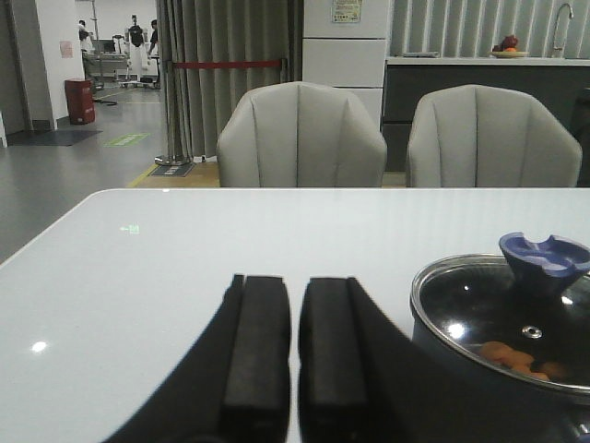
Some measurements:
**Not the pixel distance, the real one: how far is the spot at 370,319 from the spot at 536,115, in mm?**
1389 mm

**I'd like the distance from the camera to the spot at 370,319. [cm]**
9.0 cm

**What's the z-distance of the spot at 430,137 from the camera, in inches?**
49.9 in

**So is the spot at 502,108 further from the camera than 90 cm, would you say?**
yes

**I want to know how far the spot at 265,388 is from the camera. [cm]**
7.6 cm

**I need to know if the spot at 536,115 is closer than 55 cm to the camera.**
no

